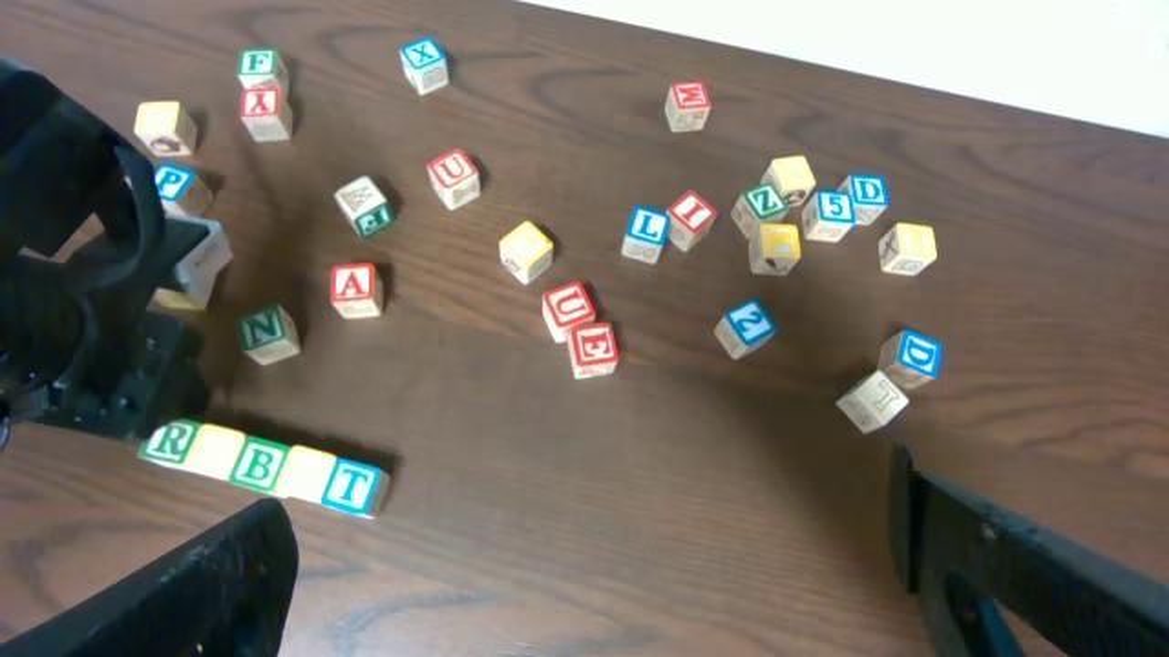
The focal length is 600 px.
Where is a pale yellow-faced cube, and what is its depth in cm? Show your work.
Pixel: (906, 249)
Edges: (907, 223), (907, 274)
Apparent span = 274 - 223 = 51 px
Real span ≈ 4.2 cm
Depth = focal length × real span / apparent span = 600 × 4.2 / 51 = 49.4 cm
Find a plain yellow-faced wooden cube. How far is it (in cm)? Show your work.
Pixel: (305, 473)
Edges: (298, 498), (314, 449)
Apparent span = √((314 - 298)² + (498 - 449)²) = 52 px
Real span ≈ 3.1 cm
Depth = focal length × real span / apparent span = 600 × 3.1 / 52 = 35.8 cm
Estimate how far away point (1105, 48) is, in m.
0.520
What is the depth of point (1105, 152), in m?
0.572
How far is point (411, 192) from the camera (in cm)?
49.4
